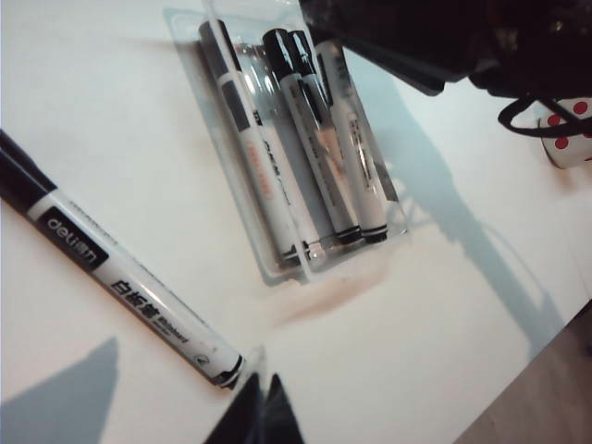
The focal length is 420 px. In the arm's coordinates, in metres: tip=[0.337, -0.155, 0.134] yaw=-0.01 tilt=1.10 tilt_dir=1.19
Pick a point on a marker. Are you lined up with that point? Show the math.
Marker: pixel (28, 190)
Where the gripper would land if lowered straight down: (129, 407)
Error right in the image ≈ -0.058 m
Error up in the image ≈ 0.071 m
Image right, in the arm's axes = (cos(yaw), sin(yaw)) = (cos(-0.01), sin(-0.01)) = (1.000, -0.010)
Image up, in the arm's axes = (-sin(yaw), cos(yaw)) = (0.010, 1.000)
Move = error right × image right + error up × image up = -0.058 × (1.000, -0.010) + 0.071 × (0.010, 1.000) = (-0.057, 0.072) m
New position = tip + move = (0.337, -0.155) + (-0.057, 0.072) = (0.280, -0.083) m
Distance to move = √((-0.057)² + 0.072²) = 0.092 m
Lined up (within 0.02 m)? 0.092 ≥ 0.02, so no
